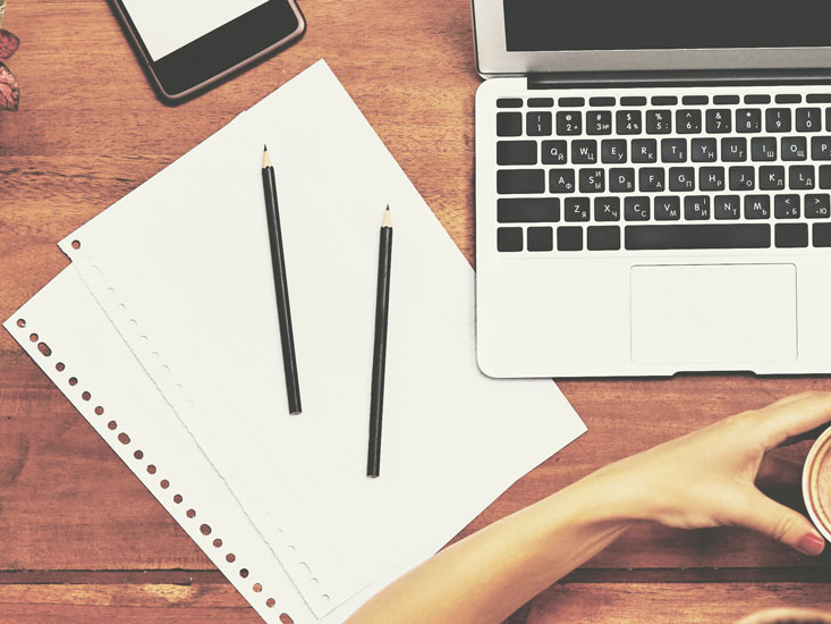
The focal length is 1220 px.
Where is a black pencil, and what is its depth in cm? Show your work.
Pixel: (381, 347)
Edge pixels: (372, 475), (388, 208)
Size in pixels = √((388 − 372)² + (475 − 208)²) = 267 px
Physical size ≈ 17.0 cm
Depth = focal length × physical size ÷ size in pixels = 1220 × 17.0 ÷ 267 = 77.7 cm
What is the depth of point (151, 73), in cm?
79.3
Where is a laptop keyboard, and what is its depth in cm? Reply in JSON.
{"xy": [713, 171], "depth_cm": 76.9}
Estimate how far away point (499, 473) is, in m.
0.782
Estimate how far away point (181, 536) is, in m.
0.786
